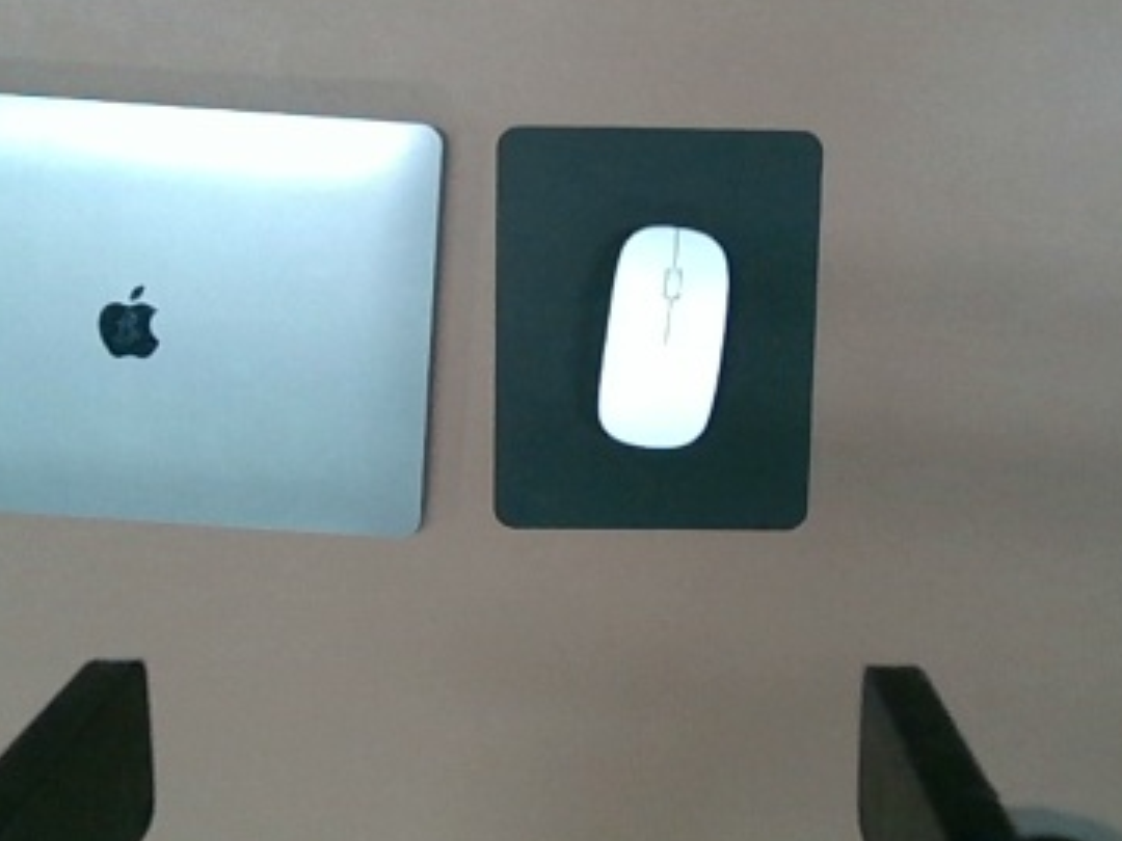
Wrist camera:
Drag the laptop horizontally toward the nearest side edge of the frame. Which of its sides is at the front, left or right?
left

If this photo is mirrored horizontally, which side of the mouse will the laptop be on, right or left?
right

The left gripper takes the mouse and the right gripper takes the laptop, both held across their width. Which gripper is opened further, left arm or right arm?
right arm

